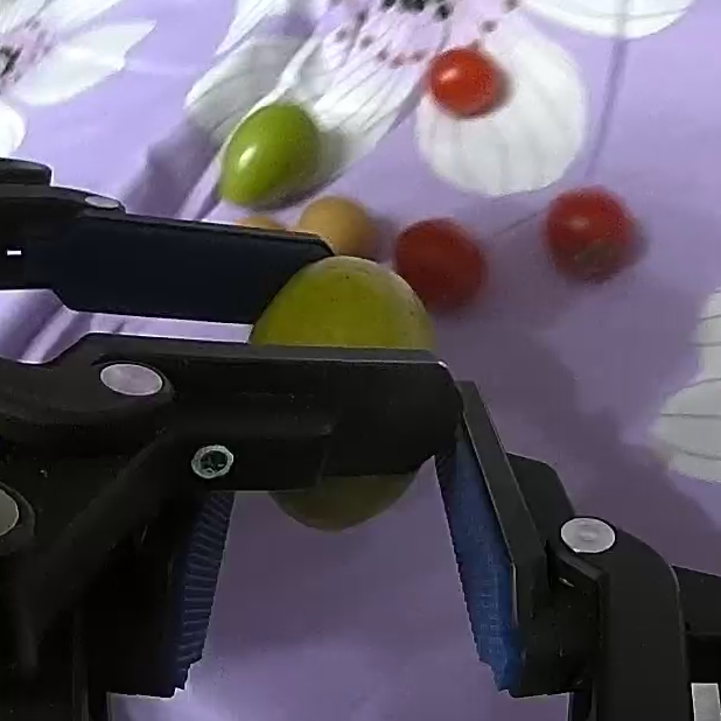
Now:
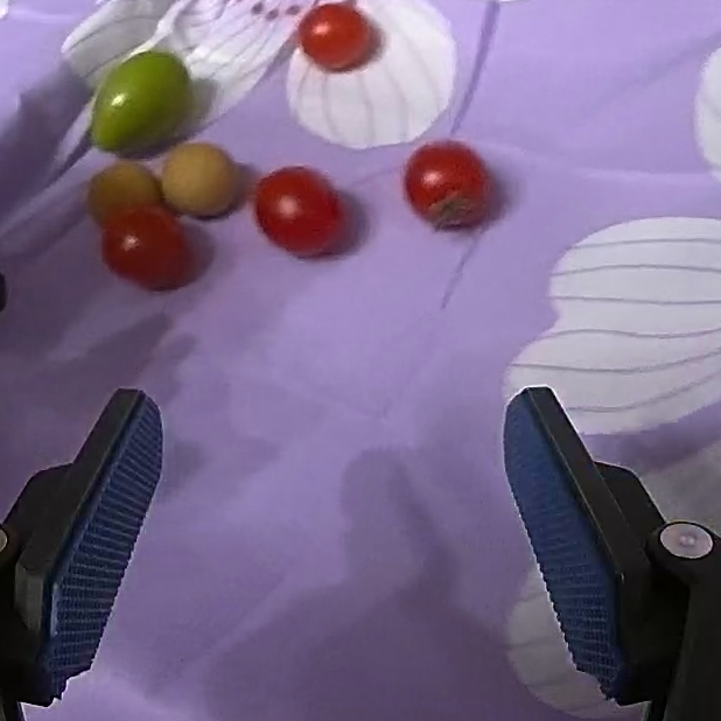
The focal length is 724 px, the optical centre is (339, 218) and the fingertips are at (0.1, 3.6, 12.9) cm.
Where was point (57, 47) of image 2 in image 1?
[180, 100]
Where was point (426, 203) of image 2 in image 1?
[571, 251]
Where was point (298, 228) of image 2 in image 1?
[441, 281]
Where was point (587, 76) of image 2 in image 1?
[719, 112]
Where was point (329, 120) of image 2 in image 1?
[463, 168]
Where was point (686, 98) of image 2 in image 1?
out of view
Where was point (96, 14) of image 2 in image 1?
[218, 66]
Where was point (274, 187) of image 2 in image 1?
[415, 240]
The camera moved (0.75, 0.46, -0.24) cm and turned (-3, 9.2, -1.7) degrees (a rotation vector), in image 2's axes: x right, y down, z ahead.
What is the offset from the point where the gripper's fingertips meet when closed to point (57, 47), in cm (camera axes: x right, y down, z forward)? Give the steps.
Same point in image 1: (180, 100)
Lens distortion: too large to triangulate
Estimated depth ≈ 26.2 cm
Right of the camera ≈ -11.0 cm
Down from the camera ≈ -6.7 cm
From the fingertips = (right, down, depth) − fingertips = (-11.0, -6.7, 26.2) − (0.1, 3.6, 12.9) = (-11.1, -10.3, 13.3) cm
Between the fingers? no
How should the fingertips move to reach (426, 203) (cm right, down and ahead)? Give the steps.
Same point in image 1: (571, 251)
Lens distortion: too large to triangulate
Estimated depth ≈ 20.3 cm
Right of the camera = (x − centre x) × depth ÷ focal length = (426 − 339) × 20.3 ÷ 724 = 2.4 cm
Down from the camera = (y − centre y) × depth ÷ focal length = (203 − 218) × 20.3 ÷ 724 = -0.4 cm
From the fingertips = (right, down, depth) − fingertips = (2.4, -0.4, 20.3) − (0.1, 3.6, 12.9) = (2.3, -4.0, 7.4) cm
Between the fingers? no
